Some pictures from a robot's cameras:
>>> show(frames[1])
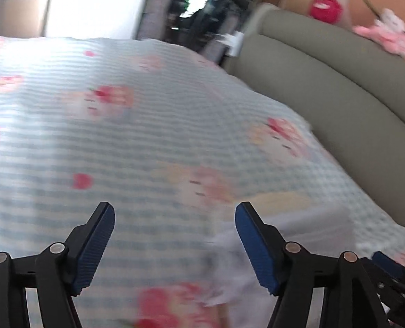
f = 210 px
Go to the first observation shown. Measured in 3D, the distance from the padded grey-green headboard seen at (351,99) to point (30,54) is 1249 mm.
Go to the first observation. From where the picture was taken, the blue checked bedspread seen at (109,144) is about 416 mm away.
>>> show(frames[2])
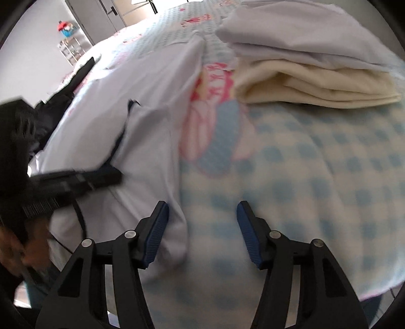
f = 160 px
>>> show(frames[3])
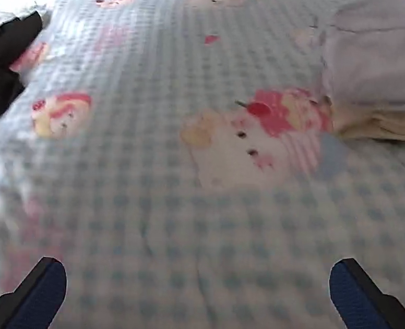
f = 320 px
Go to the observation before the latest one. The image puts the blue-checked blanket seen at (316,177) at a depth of 90 mm.
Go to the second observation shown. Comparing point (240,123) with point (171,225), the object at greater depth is point (240,123).
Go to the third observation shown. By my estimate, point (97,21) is 789 mm from the camera.
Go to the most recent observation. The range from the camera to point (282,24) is 632 mm.
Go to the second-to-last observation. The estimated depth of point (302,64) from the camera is 92 mm.
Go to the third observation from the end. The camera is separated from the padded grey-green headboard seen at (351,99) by 653 mm.
